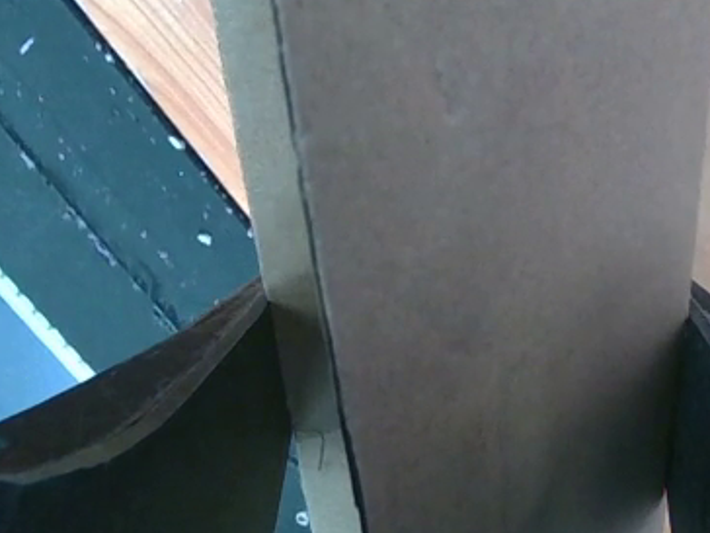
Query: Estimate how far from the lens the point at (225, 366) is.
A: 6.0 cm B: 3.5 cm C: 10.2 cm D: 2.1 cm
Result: C
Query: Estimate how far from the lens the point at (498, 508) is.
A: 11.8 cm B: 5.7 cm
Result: A
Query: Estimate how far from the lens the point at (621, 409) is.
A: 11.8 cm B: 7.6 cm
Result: A
